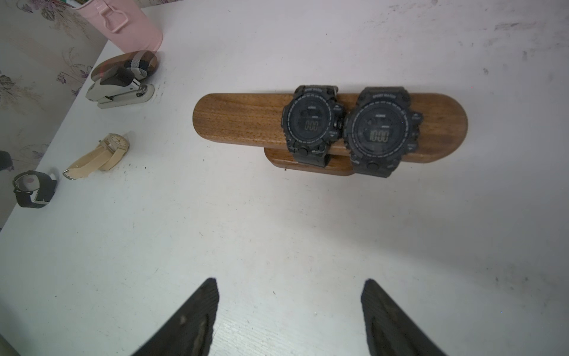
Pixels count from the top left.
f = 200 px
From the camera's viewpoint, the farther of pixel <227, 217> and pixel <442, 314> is pixel <227, 217>.
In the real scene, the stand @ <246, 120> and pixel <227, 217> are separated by 5.2 inches, point to point.
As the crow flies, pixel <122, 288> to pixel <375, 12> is 21.0 inches.
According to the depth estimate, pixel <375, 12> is 12.0 inches from the camera.
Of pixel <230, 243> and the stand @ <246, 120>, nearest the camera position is the stand @ <246, 120>.
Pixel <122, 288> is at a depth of 11.3 inches.
